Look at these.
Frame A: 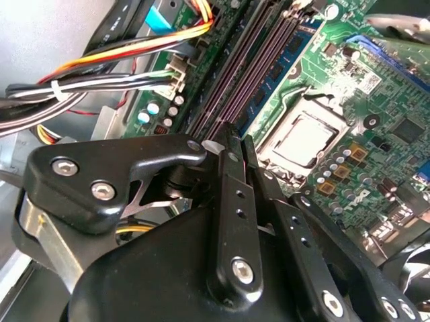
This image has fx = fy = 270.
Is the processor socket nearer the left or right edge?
right
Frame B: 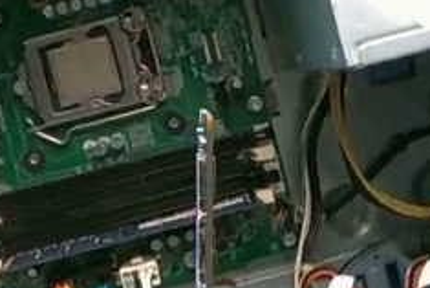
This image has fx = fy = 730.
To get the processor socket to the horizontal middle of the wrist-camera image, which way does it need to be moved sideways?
right
